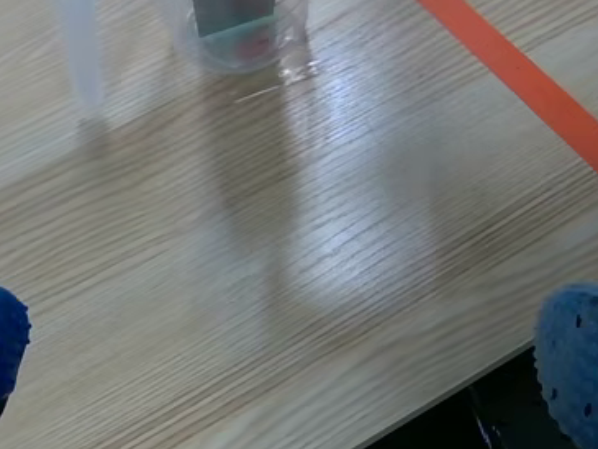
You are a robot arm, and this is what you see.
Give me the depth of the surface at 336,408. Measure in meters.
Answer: 0.254 m
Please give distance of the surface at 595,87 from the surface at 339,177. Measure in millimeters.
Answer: 129 mm
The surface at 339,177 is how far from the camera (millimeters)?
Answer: 308 mm
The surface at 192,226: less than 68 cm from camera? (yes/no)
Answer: yes
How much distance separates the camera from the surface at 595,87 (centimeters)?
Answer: 32.6 cm
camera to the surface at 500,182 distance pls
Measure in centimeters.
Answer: 30.3 cm
